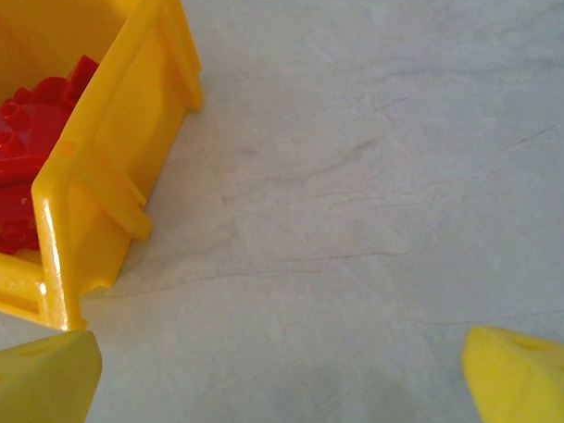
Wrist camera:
Looking through the camera, the surface at (195, 315) is about 0.174 m away.
Between the surface at (415, 213) and the surface at (388, 331), the object deeper in the scene is the surface at (415, 213).
A straight line from the surface at (195, 315) to the surface at (319, 384) would be 0.065 m long.
The estimated distance from the surface at (142, 289) to the surface at (388, 331) is 0.121 m.
The camera is separated from the surface at (438, 215) by 0.190 m.
The surface at (142, 289) has a depth from the camera of 0.181 m.
The range from the camera to the surface at (319, 384) is 0.158 m.
